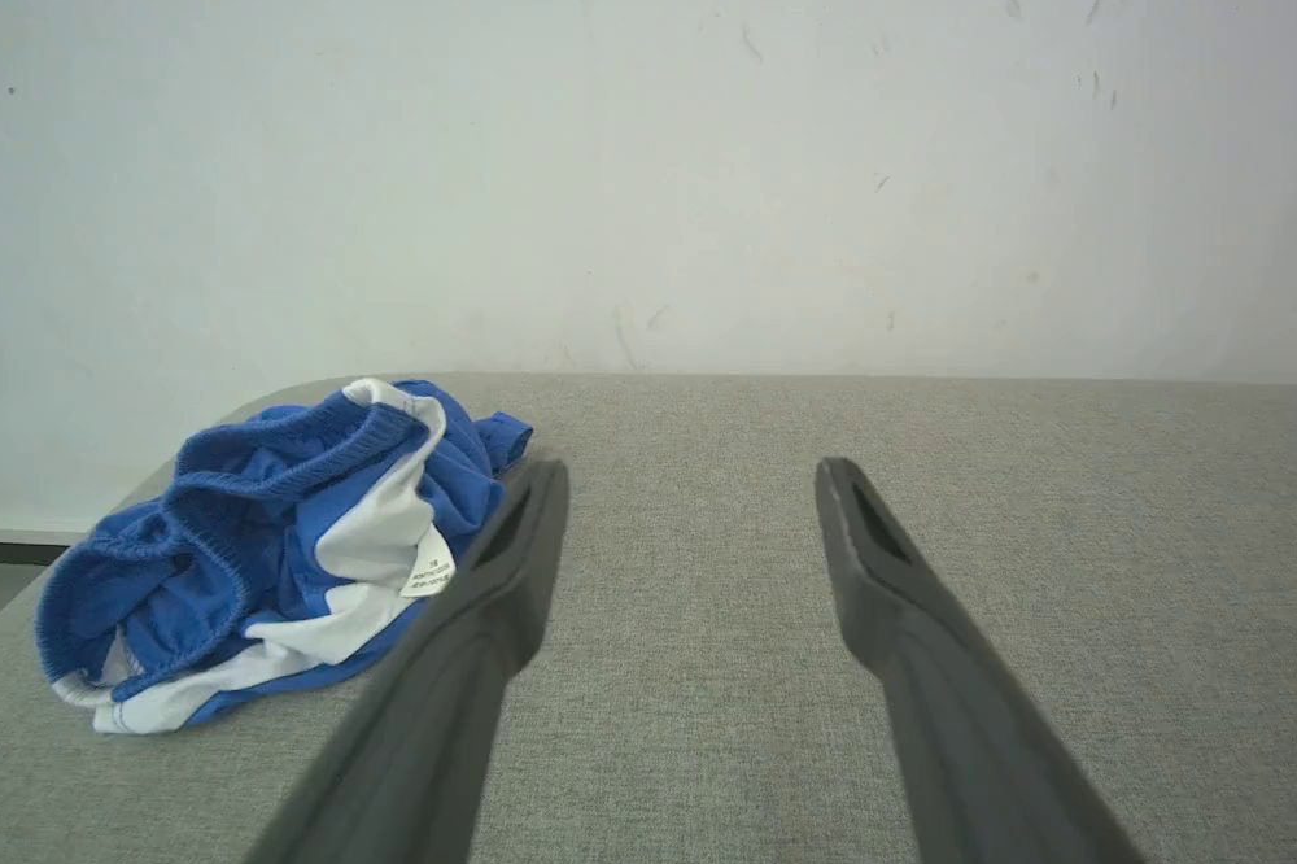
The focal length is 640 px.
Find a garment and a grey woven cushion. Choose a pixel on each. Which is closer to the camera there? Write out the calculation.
Garment: at (236, 590), depth ≈ 25.4 cm
Grey woven cushion: at (1240, 558), depth ≈ 30.1 cm
Comparison: 25.4 < 30.1
Closer: garment
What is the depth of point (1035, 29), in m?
0.486
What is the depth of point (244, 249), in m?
0.600
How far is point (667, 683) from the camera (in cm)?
24.5
